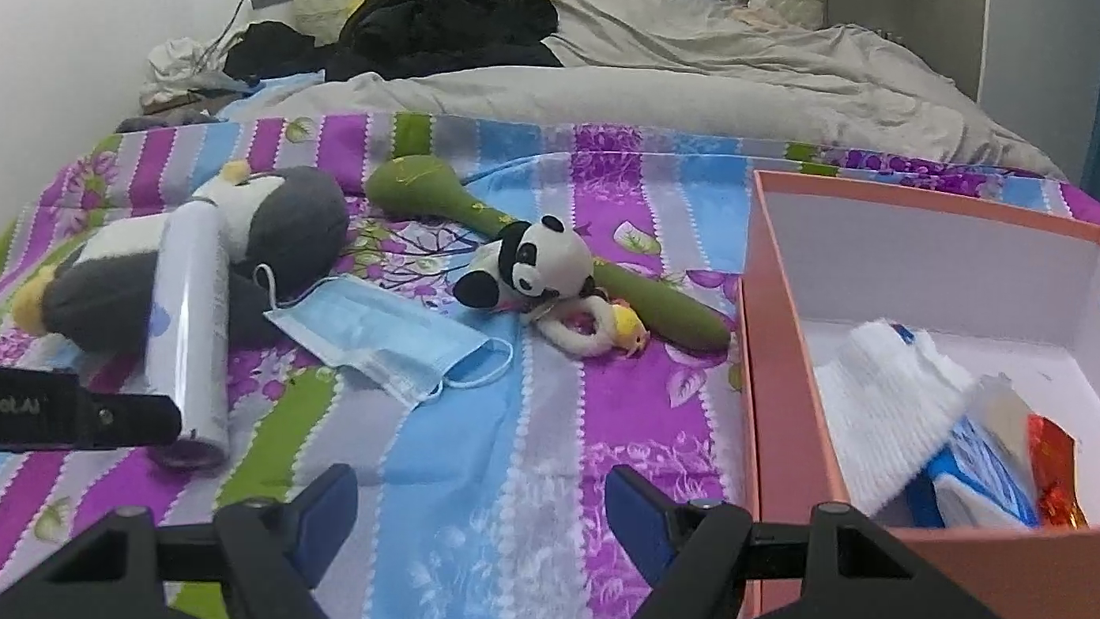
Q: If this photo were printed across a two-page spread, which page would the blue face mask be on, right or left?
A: left
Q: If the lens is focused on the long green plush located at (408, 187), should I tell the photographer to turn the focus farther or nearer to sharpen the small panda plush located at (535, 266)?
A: nearer
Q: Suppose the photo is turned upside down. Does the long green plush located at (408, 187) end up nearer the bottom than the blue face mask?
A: yes
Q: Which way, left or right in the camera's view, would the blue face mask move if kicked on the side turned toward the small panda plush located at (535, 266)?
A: left
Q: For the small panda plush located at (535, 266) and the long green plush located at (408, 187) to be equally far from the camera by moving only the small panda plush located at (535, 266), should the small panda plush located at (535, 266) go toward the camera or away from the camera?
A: away from the camera
